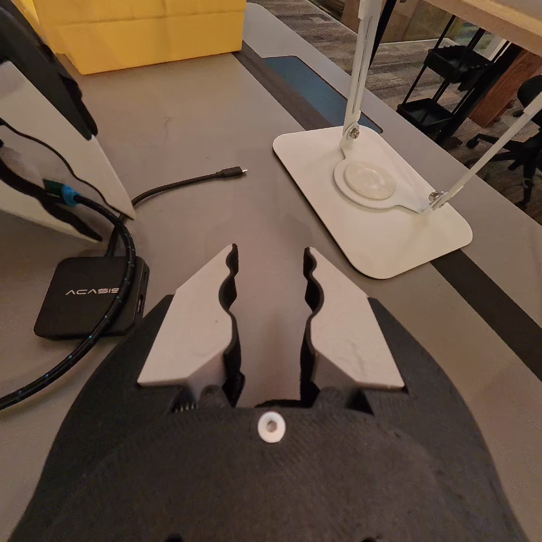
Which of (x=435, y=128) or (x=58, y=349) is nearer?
(x=58, y=349)

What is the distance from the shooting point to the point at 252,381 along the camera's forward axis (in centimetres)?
16.1

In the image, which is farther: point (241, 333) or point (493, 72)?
point (493, 72)

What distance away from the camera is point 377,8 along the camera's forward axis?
0.182 metres

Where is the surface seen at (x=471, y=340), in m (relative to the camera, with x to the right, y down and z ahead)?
(0.174, 0.060, 0.197)

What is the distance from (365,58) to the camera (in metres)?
0.218

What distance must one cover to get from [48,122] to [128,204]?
0.204 ft

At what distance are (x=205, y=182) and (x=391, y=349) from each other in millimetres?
240

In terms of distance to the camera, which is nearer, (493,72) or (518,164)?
(493,72)

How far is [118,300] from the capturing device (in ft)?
0.512

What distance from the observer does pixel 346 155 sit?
0.289 m

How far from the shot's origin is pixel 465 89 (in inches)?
53.50

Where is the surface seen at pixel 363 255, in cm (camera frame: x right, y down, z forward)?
(9.0, -1.5, 22.1)

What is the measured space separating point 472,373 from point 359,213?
172 mm

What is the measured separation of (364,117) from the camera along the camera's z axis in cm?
35.7

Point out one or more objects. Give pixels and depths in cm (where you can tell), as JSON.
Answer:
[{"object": "yellow box", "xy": [146, 29], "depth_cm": 31.1}, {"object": "braided cable", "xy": [128, 286]}, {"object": "switch", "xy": [79, 299], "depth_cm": 16.0}, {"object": "small plug", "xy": [231, 171], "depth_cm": 25.0}]

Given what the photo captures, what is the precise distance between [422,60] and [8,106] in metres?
3.632

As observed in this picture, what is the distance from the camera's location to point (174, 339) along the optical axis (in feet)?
0.242
